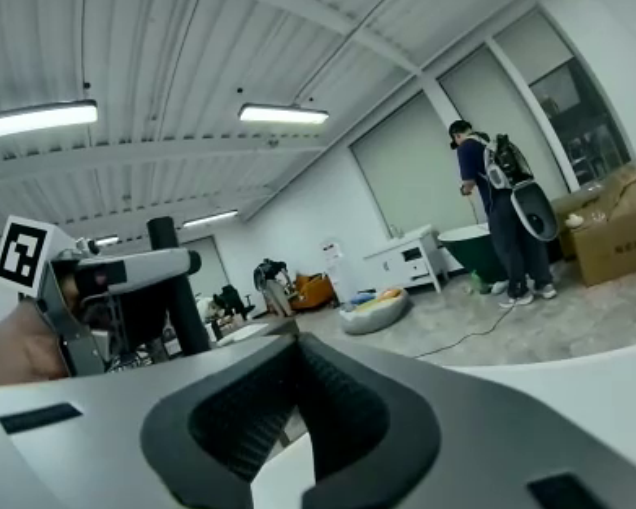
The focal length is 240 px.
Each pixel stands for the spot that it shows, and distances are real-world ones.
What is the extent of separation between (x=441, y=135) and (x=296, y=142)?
210.4cm

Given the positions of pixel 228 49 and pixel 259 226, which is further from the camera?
pixel 259 226

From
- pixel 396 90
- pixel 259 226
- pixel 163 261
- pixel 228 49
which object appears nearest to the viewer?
pixel 163 261

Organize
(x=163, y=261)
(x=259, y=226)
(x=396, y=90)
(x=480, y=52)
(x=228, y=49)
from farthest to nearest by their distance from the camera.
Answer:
(x=259, y=226), (x=396, y=90), (x=480, y=52), (x=228, y=49), (x=163, y=261)

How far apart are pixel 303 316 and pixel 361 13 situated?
450.5cm

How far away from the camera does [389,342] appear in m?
2.395

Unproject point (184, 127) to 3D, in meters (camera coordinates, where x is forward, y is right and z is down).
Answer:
(2.247, -1.461, -1.357)

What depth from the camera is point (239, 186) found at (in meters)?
4.626

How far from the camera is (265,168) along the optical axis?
169.65 inches

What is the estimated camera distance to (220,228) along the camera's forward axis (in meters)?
5.178

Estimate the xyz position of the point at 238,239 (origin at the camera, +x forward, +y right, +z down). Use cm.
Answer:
(616.5, -205.4, -35.2)

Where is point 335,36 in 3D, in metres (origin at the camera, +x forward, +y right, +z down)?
(1.823, 0.200, -2.071)

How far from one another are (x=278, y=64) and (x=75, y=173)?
2.550 metres

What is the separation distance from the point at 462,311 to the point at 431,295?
78.6 cm

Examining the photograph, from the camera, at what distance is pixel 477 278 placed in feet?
7.991

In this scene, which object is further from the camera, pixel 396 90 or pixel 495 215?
pixel 396 90

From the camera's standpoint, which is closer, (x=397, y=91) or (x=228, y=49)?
(x=228, y=49)

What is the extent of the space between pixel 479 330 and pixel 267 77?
3.025 m

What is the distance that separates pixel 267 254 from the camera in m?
5.979

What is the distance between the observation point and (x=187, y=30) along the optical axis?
1.177m

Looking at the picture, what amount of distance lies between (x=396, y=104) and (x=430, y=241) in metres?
1.996

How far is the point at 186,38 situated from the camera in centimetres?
124.2

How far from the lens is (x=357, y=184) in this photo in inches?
154.53
